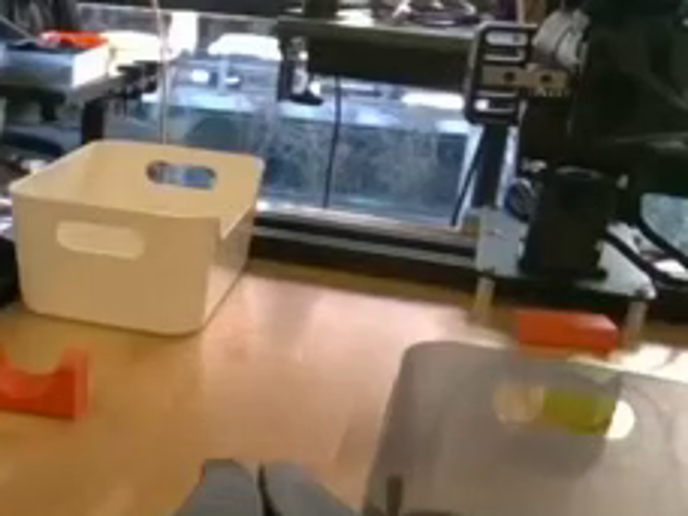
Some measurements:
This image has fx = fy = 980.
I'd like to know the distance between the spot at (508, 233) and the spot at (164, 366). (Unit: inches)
13.5 in
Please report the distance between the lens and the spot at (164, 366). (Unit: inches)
It's roughly 23.3 in from the lens.
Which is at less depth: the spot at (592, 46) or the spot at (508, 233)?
Closer: the spot at (592, 46)
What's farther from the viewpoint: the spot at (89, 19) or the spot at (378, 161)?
That would be the spot at (89, 19).
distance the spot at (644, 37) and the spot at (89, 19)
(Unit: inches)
Close to 122.3 in.
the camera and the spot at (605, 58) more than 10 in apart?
yep
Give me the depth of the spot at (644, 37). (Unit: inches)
24.3 in from the camera.
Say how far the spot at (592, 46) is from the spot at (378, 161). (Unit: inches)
Best guess: 53.6 in.
